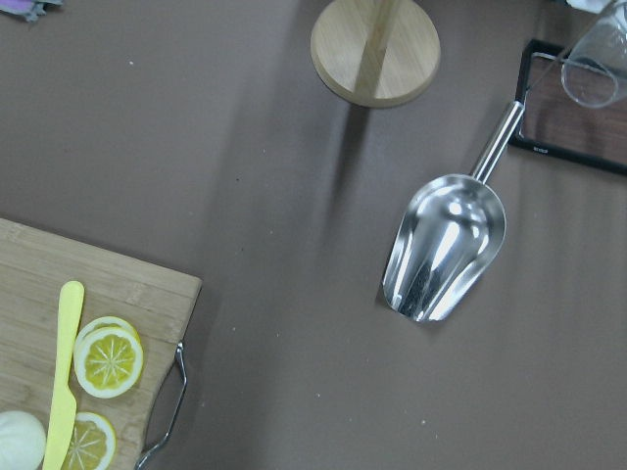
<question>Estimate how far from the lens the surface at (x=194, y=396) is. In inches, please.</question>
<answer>The camera is 16.7 inches from the surface at (x=194, y=396).</answer>
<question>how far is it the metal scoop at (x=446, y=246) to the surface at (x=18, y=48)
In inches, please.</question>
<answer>Around 20.3 inches.</answer>
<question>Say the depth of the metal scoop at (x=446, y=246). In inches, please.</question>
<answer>The depth is 17.7 inches.</answer>
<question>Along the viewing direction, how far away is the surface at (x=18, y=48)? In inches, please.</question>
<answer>19.9 inches from the camera.</answer>
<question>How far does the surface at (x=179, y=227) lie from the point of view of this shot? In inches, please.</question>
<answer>That's 18.3 inches.</answer>
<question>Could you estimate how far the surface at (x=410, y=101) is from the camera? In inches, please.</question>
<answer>The surface at (x=410, y=101) sits about 20.2 inches away.</answer>
